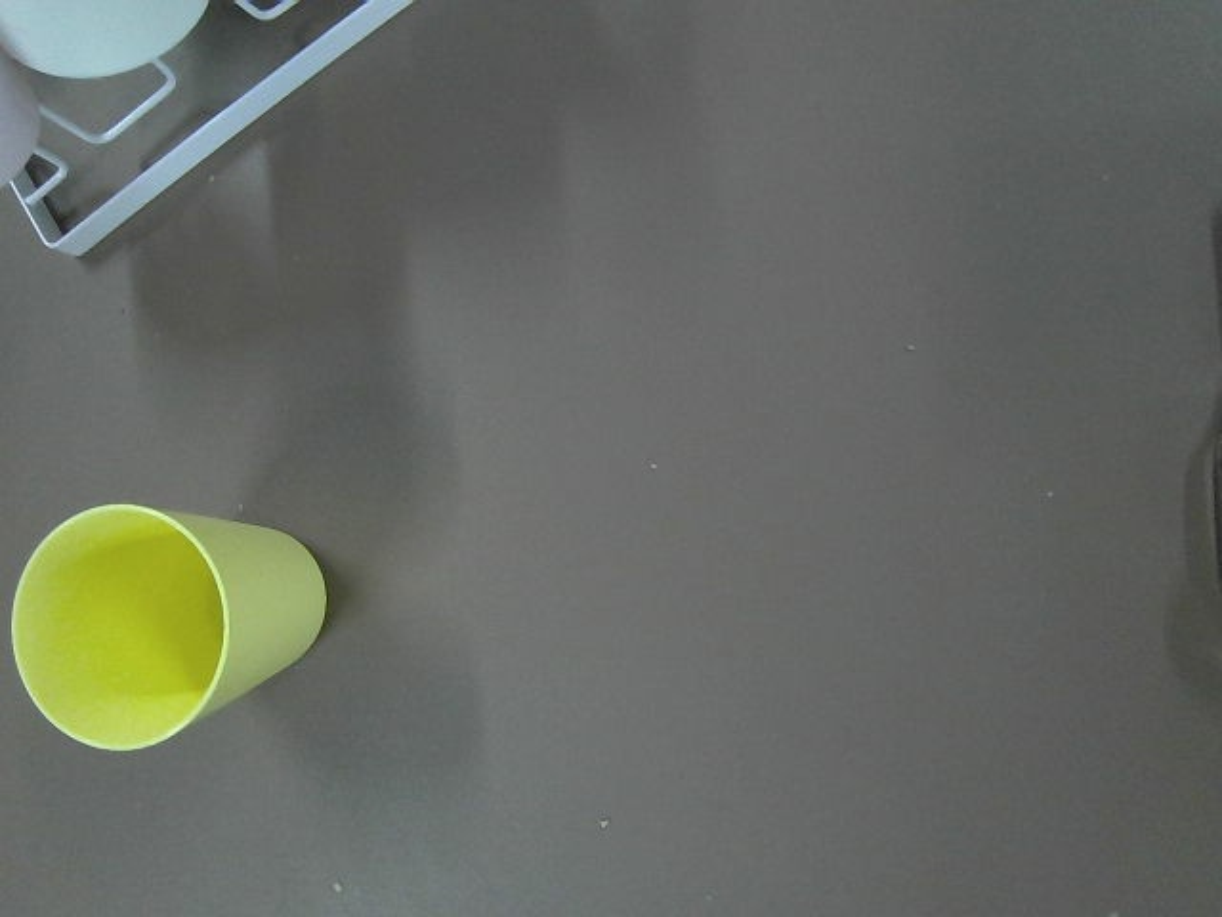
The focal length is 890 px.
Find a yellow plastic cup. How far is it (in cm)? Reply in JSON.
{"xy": [149, 612], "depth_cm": 31.5}
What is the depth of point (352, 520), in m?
0.339
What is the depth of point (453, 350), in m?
0.336
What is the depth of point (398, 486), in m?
0.337
